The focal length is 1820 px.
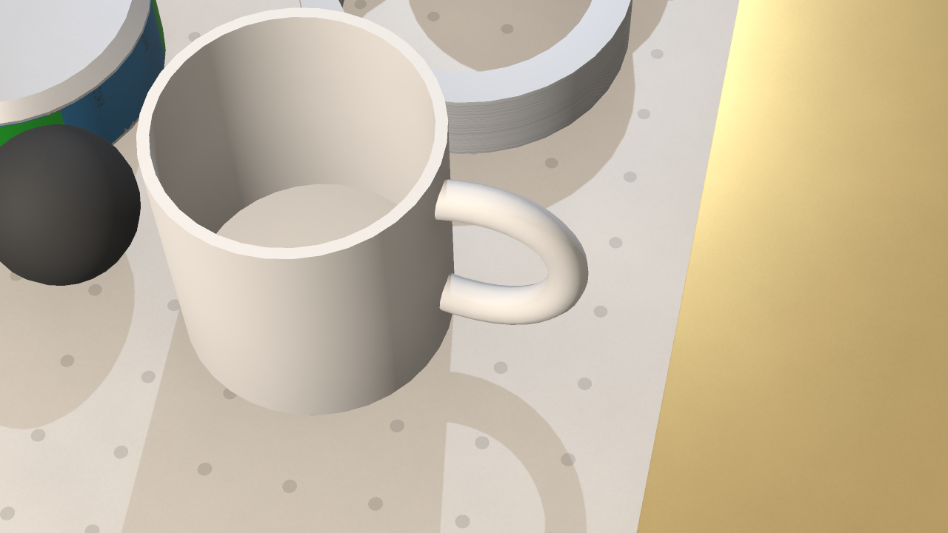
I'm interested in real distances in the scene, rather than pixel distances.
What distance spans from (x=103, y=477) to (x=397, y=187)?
11.0 cm

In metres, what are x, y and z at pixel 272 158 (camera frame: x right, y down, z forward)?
(-0.055, -0.029, 0.493)

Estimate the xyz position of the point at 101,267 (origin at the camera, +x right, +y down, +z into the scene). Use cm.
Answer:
(-9.8, 0.0, 47.9)

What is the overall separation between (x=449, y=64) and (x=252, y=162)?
7.6cm

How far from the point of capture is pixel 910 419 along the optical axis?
471mm

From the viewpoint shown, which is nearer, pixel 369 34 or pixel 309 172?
pixel 369 34

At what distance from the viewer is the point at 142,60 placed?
0.509m

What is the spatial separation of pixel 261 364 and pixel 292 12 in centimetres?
8.8

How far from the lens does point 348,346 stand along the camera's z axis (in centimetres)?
44.7

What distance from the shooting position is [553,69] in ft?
1.650

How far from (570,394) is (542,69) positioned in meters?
0.092

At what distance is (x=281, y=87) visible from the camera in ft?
1.541

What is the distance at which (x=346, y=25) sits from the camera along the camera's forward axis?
0.446 meters

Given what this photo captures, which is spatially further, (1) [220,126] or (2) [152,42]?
(2) [152,42]

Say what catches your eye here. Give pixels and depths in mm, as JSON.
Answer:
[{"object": "mug", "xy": [317, 172], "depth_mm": 503}]

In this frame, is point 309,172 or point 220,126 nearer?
point 220,126

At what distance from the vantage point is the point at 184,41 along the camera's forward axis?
0.541 metres

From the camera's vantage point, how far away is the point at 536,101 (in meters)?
0.504
